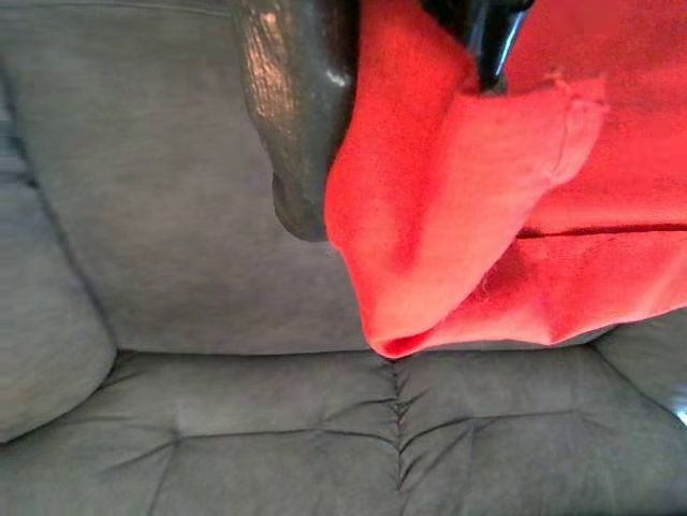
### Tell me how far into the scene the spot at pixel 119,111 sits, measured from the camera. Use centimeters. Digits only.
36.9

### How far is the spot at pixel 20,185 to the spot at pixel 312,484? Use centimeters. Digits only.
59.4

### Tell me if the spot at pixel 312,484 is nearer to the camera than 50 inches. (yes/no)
Yes.

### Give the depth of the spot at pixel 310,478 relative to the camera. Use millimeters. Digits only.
701

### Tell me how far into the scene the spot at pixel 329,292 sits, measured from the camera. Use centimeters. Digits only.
59.7

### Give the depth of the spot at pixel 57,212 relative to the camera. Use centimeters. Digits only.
43.5

